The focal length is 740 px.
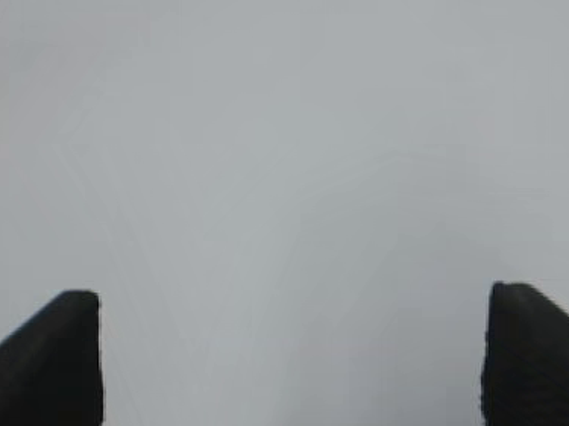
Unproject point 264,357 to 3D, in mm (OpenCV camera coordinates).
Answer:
(-10, 71, 371)

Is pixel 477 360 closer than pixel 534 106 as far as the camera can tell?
Yes

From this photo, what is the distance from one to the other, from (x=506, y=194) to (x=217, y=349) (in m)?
0.182

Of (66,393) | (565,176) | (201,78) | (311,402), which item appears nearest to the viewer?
(66,393)

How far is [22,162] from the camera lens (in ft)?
1.460

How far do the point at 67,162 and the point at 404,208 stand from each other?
199 mm

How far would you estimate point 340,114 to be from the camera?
45.6cm

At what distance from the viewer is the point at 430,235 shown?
405mm

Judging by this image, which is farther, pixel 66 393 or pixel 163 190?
pixel 163 190

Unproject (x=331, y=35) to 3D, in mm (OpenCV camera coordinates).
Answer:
(32, -119, 495)

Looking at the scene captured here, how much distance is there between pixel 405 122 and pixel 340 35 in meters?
0.085

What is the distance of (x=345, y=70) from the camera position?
47.7 centimetres

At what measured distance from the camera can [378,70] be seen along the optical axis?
1.560ft

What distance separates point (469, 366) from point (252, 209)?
0.471 ft

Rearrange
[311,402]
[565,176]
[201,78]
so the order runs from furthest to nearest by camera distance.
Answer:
[201,78] → [565,176] → [311,402]

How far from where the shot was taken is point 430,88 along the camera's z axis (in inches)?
18.32

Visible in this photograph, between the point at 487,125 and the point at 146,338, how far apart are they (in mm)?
235

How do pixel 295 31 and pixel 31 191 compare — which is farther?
pixel 295 31

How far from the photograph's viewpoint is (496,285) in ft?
1.272

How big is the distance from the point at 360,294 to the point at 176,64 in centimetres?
20.4

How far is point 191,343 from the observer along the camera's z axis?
377 millimetres

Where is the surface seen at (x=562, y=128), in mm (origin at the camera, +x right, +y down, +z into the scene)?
(167, -51, 443)

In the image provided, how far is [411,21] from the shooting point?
499 mm
